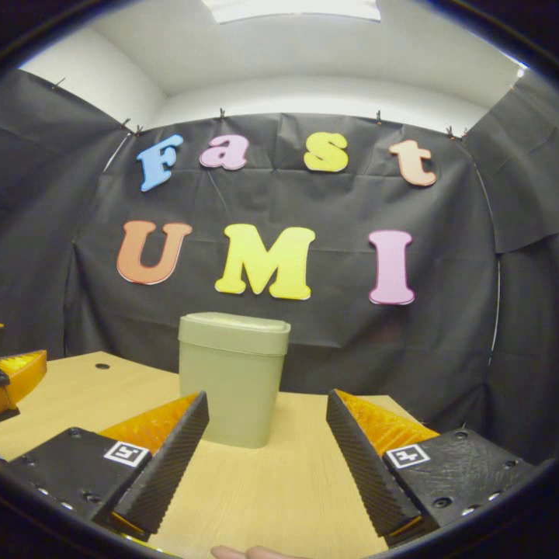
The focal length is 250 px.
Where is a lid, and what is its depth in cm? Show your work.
Pixel: (233, 332)
Edges: (179, 325), (288, 340)
Span in pixels = √((288 - 179)² + (340 - 325)²) = 110 px
Actual span ≈ 19.0 cm
Distance = focal length · actual span / span in pixels = 250 · 19.0 / 110 = 43.2 cm
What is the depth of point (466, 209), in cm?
73.6
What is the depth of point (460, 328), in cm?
71.6
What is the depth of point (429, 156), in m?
0.779
